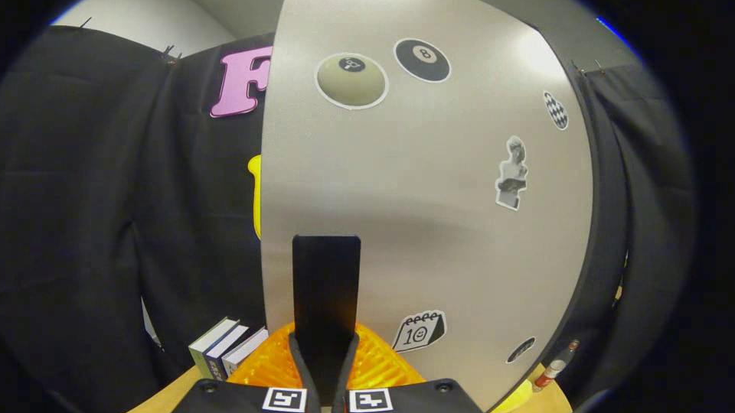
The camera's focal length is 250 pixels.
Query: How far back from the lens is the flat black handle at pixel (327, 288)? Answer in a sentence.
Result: In this image, the depth of the flat black handle at pixel (327, 288) is roughly 0.112 metres.
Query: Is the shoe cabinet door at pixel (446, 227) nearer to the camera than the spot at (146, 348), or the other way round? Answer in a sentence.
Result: Between the spot at (146, 348) and the shoe cabinet door at pixel (446, 227), the one closer to the camera is the shoe cabinet door at pixel (446, 227).
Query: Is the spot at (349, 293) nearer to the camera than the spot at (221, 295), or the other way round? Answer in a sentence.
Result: Weighing the spot at (221, 295) against the spot at (349, 293) for camera distance, the nearer is the spot at (349, 293).
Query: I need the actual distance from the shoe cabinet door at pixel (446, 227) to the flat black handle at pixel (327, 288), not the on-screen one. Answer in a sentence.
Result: The shoe cabinet door at pixel (446, 227) and the flat black handle at pixel (327, 288) are 0.097 metres apart.
